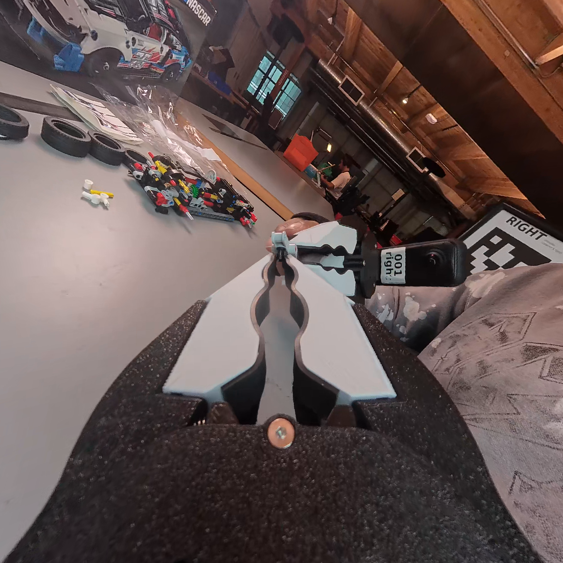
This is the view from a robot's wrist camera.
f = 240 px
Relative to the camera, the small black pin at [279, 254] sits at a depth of 14 cm.
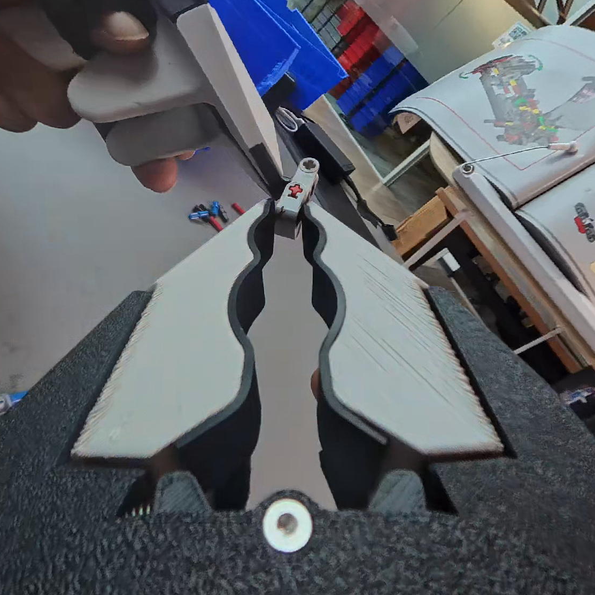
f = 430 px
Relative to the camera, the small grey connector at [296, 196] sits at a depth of 14 cm.
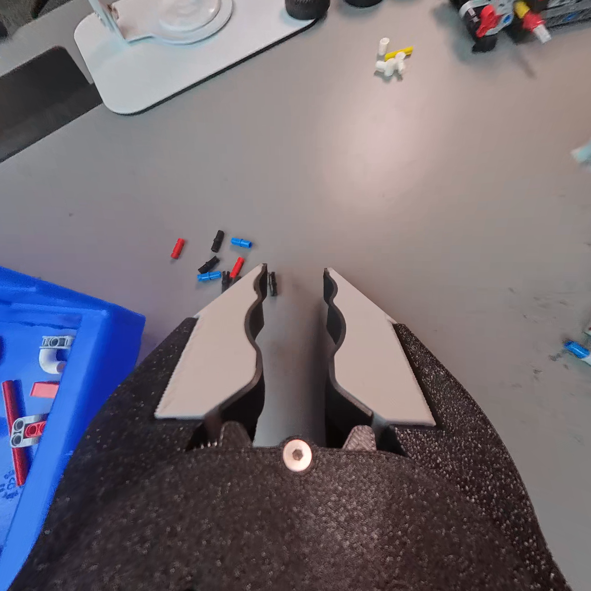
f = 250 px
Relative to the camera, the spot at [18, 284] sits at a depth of 9 cm.
